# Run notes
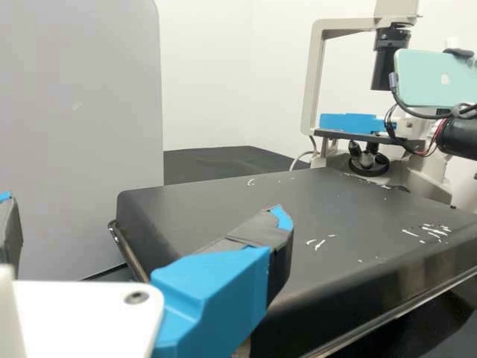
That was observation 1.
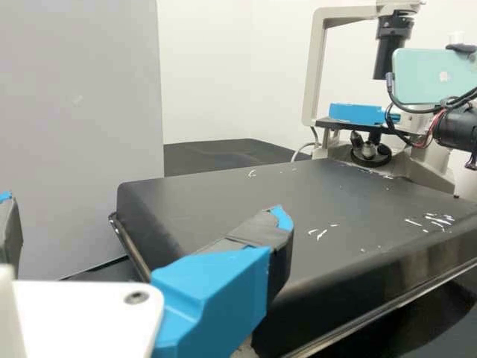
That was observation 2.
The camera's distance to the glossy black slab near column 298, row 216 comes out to 12.9 inches.
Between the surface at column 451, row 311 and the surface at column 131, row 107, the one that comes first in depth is the surface at column 451, row 311.
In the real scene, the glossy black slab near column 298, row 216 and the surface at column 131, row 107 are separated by 9.8 inches, point to point.
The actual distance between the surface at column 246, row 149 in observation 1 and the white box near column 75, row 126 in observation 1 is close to 41.9 inches.
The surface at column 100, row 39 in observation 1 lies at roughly 15.0 inches from the camera.
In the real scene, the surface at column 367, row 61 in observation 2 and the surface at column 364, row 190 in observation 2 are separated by 30.8 inches, point to point.
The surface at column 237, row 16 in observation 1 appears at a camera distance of 53.3 inches.
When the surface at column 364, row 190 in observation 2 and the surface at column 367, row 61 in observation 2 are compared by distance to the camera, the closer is the surface at column 364, row 190 in observation 2.
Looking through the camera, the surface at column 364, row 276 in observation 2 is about 9.8 inches away.
